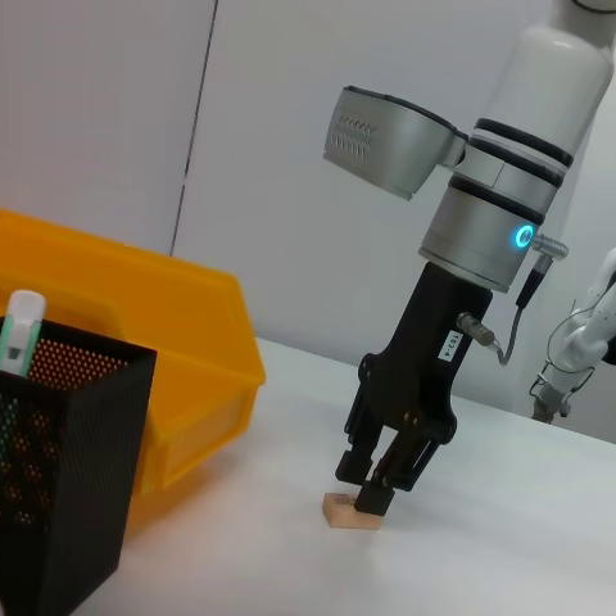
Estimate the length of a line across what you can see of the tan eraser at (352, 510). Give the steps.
True size ≈ 2.0 cm
Edge pixels: (351, 527), (353, 495)
Size in the image = √((353 - 351)² + (527 - 495)²) = 32 px
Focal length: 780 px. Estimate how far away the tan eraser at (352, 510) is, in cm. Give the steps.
Distance from the camera = focal length · true size / size in the image = 780 · 2.0 / 32 = 48.8 cm
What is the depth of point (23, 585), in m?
0.305
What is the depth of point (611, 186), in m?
2.403
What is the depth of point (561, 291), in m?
2.462
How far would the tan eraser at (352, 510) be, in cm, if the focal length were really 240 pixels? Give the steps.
Distance from the camera = focal length · true size / size in the image = 240 · 2.0 / 32 = 15.0 cm
